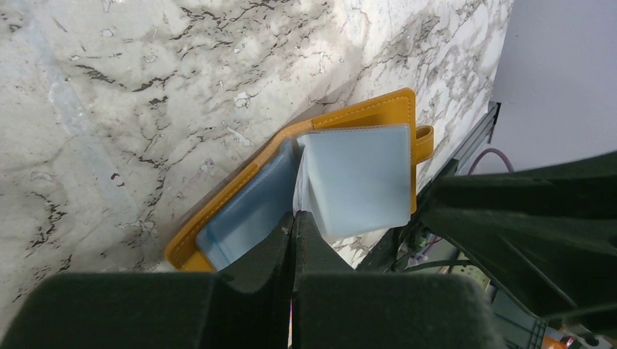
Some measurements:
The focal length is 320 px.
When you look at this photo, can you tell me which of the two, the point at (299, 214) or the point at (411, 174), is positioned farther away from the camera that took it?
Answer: point at (411, 174)
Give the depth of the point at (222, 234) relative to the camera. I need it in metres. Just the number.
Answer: 0.149
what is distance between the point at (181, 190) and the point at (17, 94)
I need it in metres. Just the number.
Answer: 0.062
